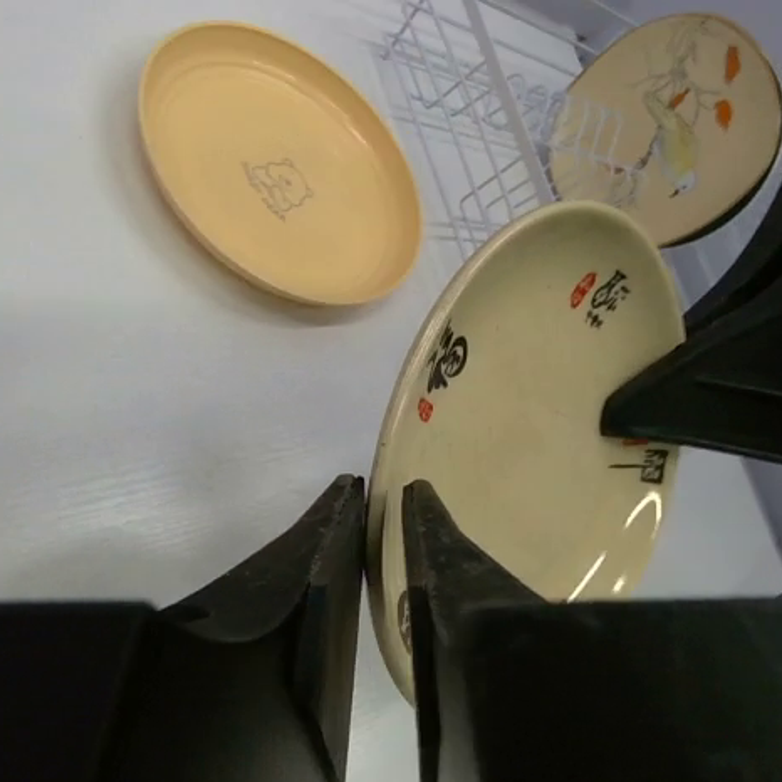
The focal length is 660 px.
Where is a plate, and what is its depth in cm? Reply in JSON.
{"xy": [277, 166], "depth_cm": 42.6}
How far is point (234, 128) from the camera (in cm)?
41.2
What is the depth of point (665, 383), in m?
0.226
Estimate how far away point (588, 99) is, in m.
0.620
